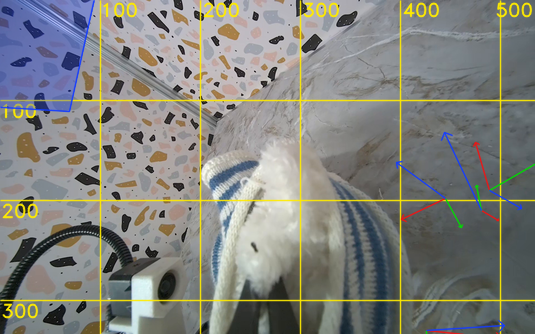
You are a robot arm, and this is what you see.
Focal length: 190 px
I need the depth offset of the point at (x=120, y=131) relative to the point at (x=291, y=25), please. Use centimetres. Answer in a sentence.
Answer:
The offset in depth of the point at (x=120, y=131) relative to the point at (x=291, y=25) is 13.9 cm.
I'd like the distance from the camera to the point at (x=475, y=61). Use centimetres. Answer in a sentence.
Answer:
The camera sees the point at (x=475, y=61) at a depth of 24.9 cm.
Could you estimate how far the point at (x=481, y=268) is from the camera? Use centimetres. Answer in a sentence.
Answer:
Along the camera's viewing axis, the point at (x=481, y=268) is 18.3 cm out.
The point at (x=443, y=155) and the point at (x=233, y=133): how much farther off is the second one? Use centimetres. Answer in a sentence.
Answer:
Along the viewing axis, the point at (x=233, y=133) lies beyond the point at (x=443, y=155) by 45.1 cm.
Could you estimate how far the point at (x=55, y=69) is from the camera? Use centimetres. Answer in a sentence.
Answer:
The point at (x=55, y=69) has a depth from the camera of 56.6 cm.
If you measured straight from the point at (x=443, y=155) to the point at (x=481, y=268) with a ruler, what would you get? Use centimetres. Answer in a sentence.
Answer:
In the real scene, the point at (x=443, y=155) and the point at (x=481, y=268) are separated by 11.8 cm, point to point.
